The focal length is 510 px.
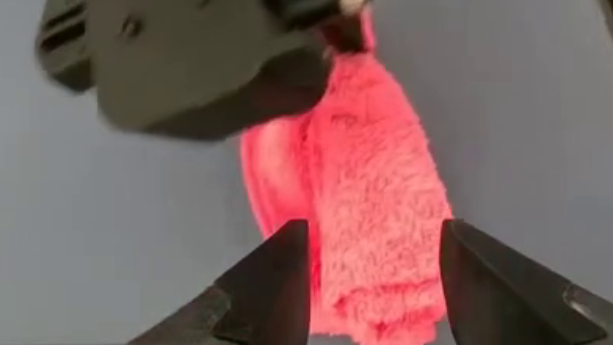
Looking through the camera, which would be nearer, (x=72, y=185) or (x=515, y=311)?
(x=515, y=311)

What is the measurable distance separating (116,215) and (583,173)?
0.221 meters

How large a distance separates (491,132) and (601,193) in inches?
2.09

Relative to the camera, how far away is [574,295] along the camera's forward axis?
70 millimetres

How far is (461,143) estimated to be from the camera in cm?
23.5

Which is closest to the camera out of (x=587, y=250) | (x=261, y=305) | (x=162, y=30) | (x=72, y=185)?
(x=261, y=305)

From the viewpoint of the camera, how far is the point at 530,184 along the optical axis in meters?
0.220

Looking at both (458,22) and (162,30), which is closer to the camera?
(162,30)

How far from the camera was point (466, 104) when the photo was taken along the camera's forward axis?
0.795ft

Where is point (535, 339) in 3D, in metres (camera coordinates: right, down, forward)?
(0.030, 0.022, 0.066)

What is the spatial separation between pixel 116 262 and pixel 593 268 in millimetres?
212

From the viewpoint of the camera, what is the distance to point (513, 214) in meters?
0.216

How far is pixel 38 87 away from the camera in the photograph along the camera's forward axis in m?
0.305

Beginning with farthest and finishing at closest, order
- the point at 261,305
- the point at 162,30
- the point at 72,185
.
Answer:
the point at 72,185 → the point at 162,30 → the point at 261,305

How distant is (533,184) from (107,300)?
0.660 feet

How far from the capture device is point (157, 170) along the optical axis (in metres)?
0.264

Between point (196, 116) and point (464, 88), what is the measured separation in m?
0.166

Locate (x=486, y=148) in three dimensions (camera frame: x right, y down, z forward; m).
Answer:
(0.083, -0.011, 0.231)

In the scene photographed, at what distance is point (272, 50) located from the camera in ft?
0.359

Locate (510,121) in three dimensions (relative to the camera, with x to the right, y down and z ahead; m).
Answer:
(0.096, -0.024, 0.234)

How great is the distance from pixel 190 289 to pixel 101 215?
0.213 ft

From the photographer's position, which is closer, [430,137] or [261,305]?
[261,305]

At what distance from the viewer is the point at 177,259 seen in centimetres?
24.2
